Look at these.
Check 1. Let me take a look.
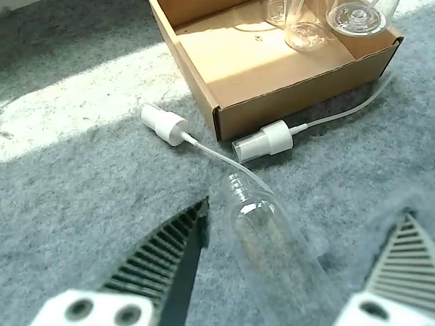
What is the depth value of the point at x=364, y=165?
225 mm
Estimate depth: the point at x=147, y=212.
223 mm
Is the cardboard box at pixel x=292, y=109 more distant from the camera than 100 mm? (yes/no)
yes
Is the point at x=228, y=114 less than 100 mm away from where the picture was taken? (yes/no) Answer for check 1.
no
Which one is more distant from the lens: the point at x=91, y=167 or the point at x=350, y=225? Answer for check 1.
the point at x=91, y=167
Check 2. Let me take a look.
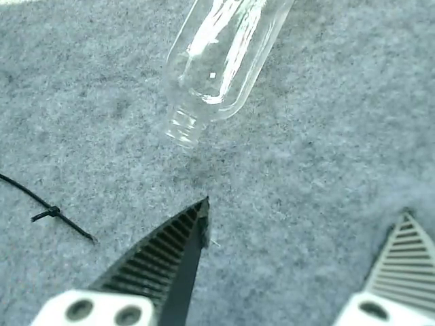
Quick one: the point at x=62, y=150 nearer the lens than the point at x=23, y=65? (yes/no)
yes
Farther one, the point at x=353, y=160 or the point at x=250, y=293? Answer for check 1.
the point at x=353, y=160
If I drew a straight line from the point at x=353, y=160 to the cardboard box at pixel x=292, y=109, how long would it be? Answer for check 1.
60 mm
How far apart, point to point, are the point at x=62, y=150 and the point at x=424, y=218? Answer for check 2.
190 mm
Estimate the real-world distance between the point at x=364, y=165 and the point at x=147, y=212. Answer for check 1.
162 mm
